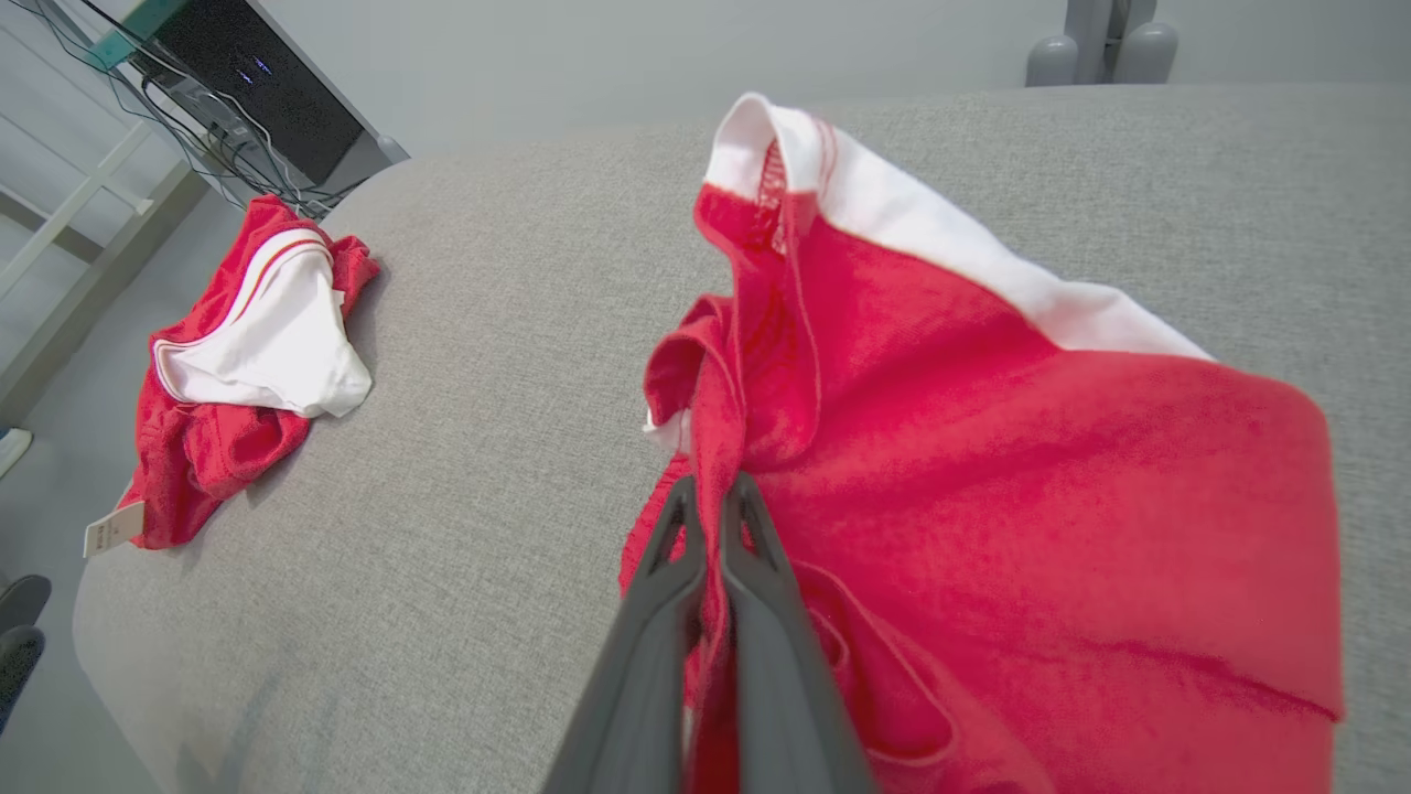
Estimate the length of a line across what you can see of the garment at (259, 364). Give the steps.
Real size ~ 22.0 cm
Endpoints: (143, 522), (353, 237)
Apparent size = sqrt((353 - 143)**2 + (522 - 237)**2) = 354 px
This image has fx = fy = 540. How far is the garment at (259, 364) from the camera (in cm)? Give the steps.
Depth = focal length * real size / apparent size = 540 * 22.0 / 354 = 33.6 cm
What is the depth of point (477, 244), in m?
0.356
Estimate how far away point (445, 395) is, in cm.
28.8
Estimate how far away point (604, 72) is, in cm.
64.3
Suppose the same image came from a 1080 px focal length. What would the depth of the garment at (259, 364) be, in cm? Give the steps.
Depth = focal length * real size / apparent size = 1080 * 22.0 / 354 = 67.1 cm
